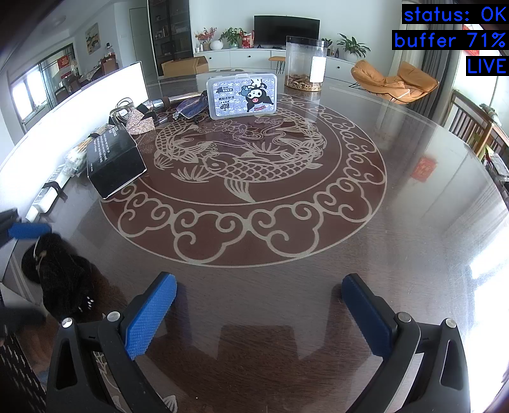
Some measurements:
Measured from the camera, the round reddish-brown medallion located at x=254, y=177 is 16.6 centimeters away.
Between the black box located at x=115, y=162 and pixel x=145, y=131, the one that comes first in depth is the black box located at x=115, y=162.
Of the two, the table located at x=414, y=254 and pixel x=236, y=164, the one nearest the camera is the table located at x=414, y=254.
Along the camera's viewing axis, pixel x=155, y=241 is 12.9 centimeters out.
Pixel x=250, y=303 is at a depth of 10.6 centimeters.
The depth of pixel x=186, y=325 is 9.7 centimeters.
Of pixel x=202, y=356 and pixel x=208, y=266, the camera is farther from pixel x=208, y=266.
